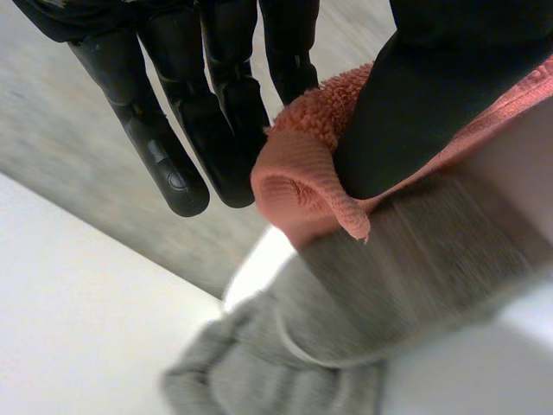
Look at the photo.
The grey cloth at (389, 285) appears at a camera distance of 0.254 metres.
The photo places the point at (480, 271) at a depth of 0.221 metres.
Between the point at (224, 268) and the point at (378, 402), the greater distance from the camera belongs to the point at (224, 268).
Comparing the point at (508, 195) and the point at (42, 243), the more distant object is the point at (42, 243).
The point at (243, 288) lies at roughly 0.600 metres from the camera.
The camera is separated from the point at (45, 171) by 0.564 metres.
